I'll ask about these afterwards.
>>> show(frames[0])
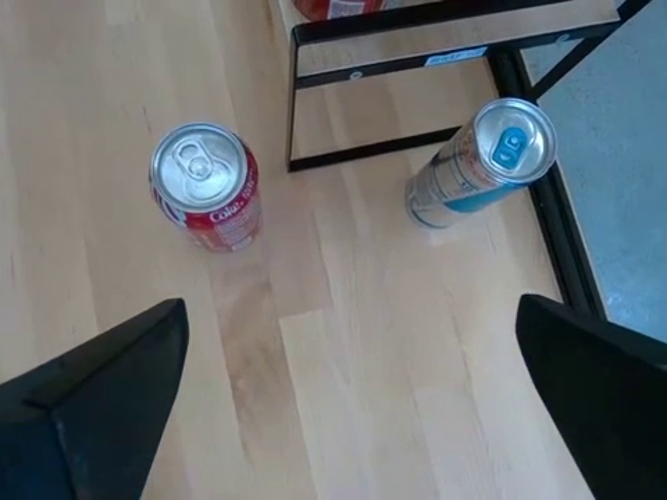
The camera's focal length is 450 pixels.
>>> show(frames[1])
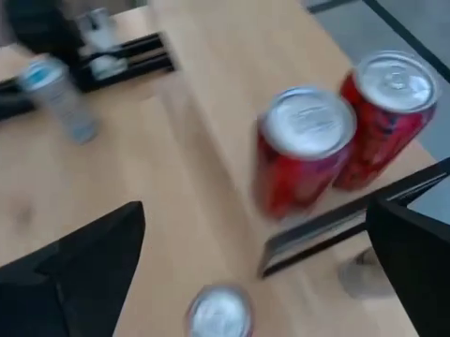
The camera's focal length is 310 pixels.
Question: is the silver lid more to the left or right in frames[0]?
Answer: Left.

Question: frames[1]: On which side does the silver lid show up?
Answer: Right.

